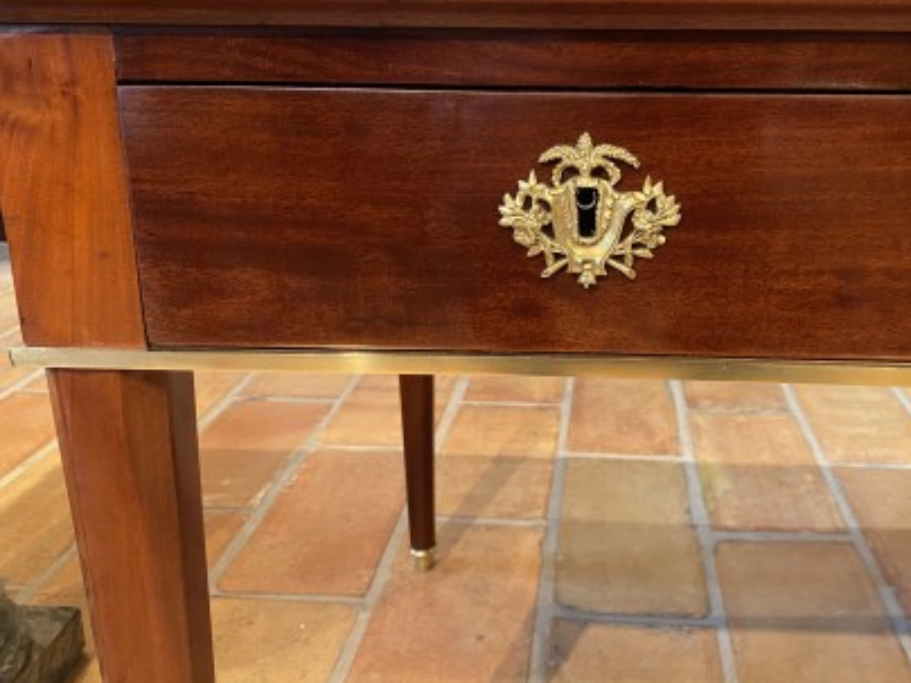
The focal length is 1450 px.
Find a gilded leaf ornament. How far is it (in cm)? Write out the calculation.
Pixel: (589, 213)
Endpoints: (499, 208), (679, 219)
Apparent span = √((679 - 499)² + (219 - 208)²) = 180 px
Real span ≈ 9.4 cm
Distance = focal length · real span / apparent span = 1450 · 9.4 / 180 = 75.7 cm
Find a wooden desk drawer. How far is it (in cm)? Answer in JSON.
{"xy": [718, 278], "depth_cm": 75.8}
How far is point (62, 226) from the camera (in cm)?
75.6
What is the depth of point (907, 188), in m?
0.740
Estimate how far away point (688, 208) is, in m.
0.750
